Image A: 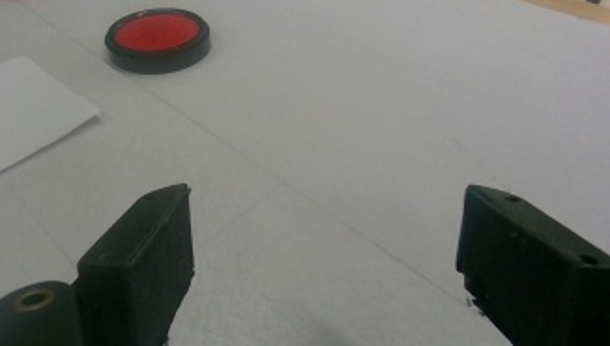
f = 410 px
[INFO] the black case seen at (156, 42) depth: 26cm
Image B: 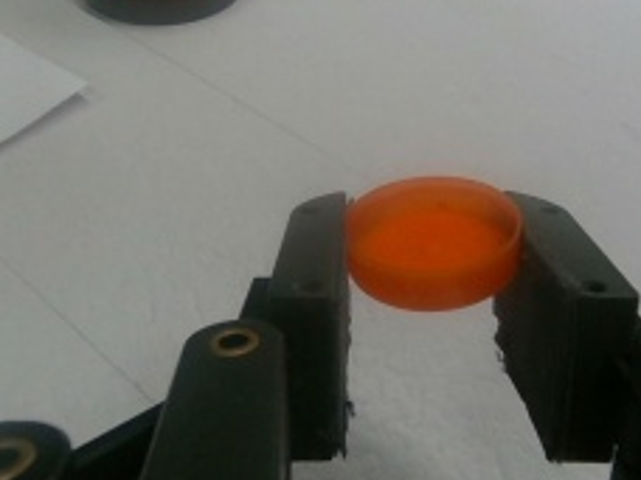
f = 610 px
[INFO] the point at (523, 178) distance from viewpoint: 20cm
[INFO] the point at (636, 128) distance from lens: 21cm
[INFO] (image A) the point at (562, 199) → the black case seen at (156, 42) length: 25cm
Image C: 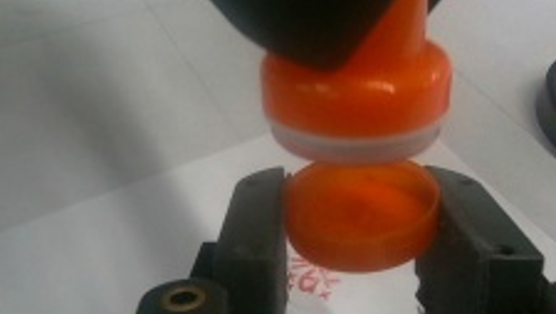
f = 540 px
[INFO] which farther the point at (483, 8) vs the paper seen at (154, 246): the point at (483, 8)
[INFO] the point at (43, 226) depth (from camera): 16cm
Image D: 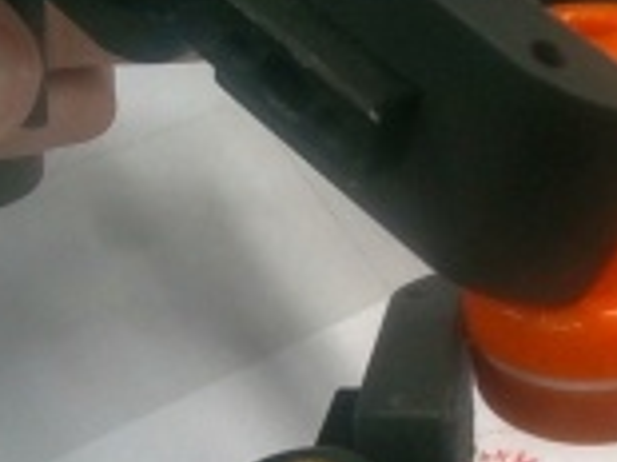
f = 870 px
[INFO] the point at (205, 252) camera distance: 21cm
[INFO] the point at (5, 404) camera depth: 19cm
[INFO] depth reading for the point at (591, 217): 7cm
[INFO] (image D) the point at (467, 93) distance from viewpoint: 6cm
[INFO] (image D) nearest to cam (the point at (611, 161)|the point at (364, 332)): the point at (611, 161)
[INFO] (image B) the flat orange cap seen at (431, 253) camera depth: 8cm
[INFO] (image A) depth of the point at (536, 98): 25cm
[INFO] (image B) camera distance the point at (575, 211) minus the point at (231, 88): -4cm
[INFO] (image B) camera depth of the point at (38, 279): 17cm
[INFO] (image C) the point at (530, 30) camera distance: 23cm
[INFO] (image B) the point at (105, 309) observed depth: 16cm
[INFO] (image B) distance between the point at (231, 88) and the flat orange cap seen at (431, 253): 16cm
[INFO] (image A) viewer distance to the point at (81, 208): 18cm
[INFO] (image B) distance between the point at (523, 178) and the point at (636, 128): 6cm
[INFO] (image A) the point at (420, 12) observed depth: 33cm
